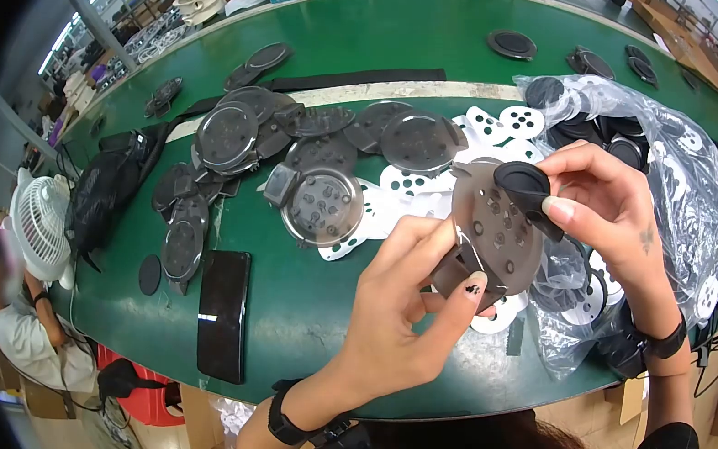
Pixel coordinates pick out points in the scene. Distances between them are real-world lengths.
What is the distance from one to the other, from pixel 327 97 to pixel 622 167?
0.376 m

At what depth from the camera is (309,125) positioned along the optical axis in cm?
33.4

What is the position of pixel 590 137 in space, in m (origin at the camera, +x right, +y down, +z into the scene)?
(0.314, -0.127, 0.276)

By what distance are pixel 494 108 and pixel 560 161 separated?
23.4 cm

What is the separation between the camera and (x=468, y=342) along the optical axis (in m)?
0.243

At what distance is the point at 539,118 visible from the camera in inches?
11.73

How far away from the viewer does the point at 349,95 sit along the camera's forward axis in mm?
380

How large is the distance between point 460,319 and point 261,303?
234 mm

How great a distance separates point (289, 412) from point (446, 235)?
185mm

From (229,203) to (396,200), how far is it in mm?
221

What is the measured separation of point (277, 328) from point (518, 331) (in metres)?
0.257

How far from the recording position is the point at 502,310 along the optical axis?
0.247 m

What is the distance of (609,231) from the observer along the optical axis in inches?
4.41

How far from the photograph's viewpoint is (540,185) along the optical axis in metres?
0.153

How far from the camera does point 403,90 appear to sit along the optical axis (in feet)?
1.208

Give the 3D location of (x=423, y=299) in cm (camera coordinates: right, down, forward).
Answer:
(4.2, 5.0, 17.8)

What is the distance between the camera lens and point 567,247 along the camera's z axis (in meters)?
0.170

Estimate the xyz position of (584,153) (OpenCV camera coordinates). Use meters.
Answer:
(0.136, -0.047, 0.128)
